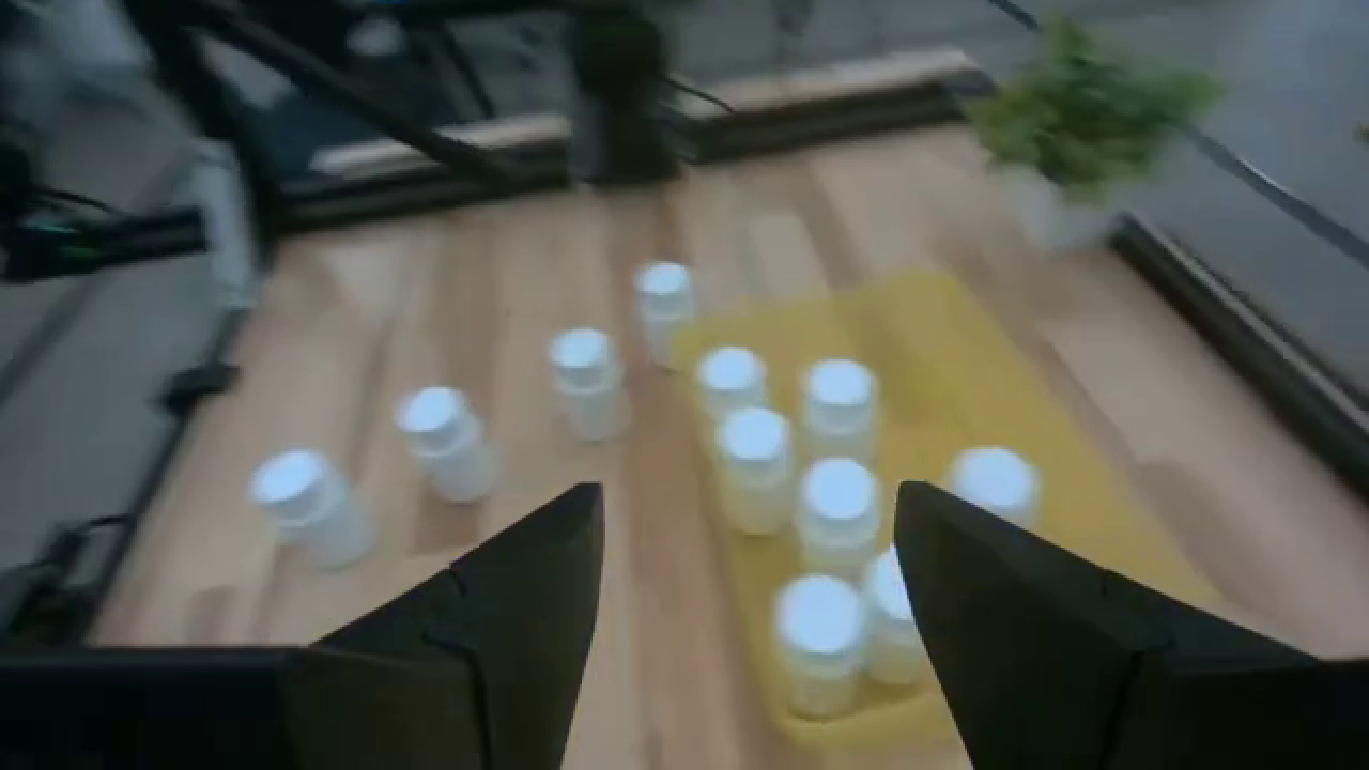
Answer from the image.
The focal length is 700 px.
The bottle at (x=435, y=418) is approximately 4.0 cm in width.
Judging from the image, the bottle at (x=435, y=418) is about 7.8 cm long.
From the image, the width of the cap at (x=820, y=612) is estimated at 3.6 cm.
